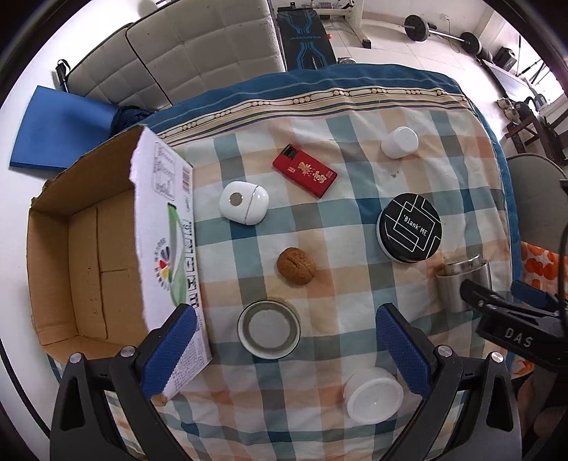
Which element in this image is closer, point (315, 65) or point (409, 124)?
point (409, 124)

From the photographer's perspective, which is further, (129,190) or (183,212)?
(129,190)

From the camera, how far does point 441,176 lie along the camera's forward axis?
8.22 inches

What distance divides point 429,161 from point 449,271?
13.3 cm

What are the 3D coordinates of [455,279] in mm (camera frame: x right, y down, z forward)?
(179, 40, 174)

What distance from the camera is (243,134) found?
24.5cm

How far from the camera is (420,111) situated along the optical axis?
0.671 ft

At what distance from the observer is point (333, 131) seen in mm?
232

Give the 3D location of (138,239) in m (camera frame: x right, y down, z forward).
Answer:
(-0.108, -0.002, 0.135)

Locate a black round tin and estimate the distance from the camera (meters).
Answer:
(410,228), 0.199 meters

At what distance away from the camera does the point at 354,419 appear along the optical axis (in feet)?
0.57

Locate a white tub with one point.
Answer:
(373, 394)

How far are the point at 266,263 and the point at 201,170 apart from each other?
145 millimetres

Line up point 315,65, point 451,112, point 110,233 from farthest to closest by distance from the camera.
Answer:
point 315,65
point 110,233
point 451,112

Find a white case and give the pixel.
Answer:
(243, 203)

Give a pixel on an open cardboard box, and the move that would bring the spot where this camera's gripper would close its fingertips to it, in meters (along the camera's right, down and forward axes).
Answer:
(106, 248), offset (-0.283, -0.024, 0.129)

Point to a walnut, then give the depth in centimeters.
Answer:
(296,266), 21.0 centimeters

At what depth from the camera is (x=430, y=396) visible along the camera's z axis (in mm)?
45

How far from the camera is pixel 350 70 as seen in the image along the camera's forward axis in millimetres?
225

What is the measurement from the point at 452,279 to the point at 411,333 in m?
0.16

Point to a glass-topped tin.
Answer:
(268, 328)

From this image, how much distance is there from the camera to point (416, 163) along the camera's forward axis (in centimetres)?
21.7

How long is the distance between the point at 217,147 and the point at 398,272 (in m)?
0.27
